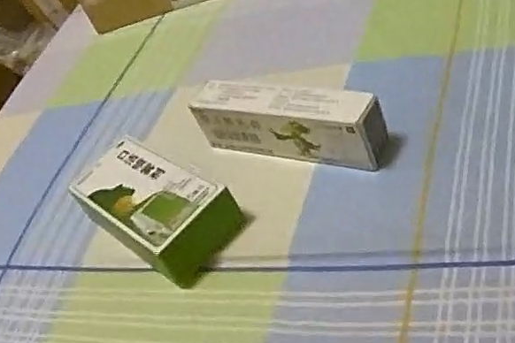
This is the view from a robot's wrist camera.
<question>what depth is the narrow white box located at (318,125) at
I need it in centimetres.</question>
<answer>36.7 centimetres</answer>
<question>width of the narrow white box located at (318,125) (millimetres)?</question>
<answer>44 millimetres</answer>
